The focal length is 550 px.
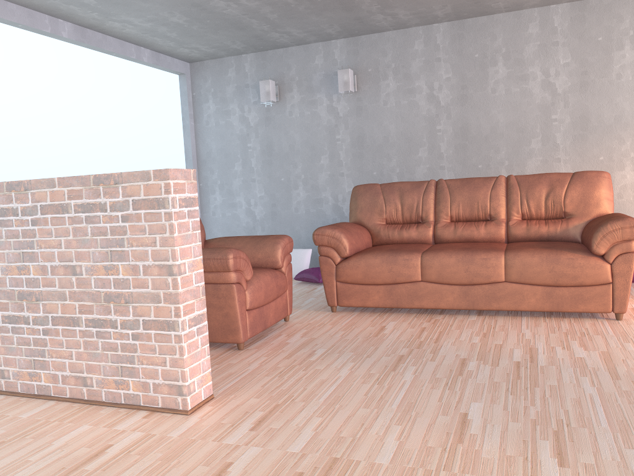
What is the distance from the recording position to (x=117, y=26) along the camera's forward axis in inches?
192

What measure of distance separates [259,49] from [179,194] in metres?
4.02

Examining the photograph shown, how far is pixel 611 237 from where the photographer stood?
3.42 meters

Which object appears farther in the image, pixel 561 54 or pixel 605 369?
pixel 561 54

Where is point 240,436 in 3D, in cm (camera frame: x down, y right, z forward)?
(77, -30, 213)

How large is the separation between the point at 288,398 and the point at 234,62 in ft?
15.1

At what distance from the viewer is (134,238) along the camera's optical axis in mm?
2374

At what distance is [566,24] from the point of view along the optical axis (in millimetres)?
4938

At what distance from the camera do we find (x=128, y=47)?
5374 mm

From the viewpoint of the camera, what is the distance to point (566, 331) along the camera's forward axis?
3.31 metres

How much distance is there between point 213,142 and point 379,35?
220cm

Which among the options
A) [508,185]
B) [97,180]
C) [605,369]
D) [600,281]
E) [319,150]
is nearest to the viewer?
[97,180]

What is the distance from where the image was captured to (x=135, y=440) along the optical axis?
2148mm

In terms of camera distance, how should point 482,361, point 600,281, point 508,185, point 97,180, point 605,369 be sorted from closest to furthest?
point 97,180 → point 605,369 → point 482,361 → point 600,281 → point 508,185

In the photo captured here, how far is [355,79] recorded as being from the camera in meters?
5.66

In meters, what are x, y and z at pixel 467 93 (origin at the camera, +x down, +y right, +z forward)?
(-1.39, 1.45, 5.30)

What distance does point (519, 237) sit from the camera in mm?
4170

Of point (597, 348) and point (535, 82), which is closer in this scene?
point (597, 348)

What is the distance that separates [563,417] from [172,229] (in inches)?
68.3

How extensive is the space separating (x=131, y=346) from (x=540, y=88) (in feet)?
14.2

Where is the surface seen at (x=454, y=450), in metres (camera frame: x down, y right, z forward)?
(0.74, 0.48, 1.92)

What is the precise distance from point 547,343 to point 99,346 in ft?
7.79
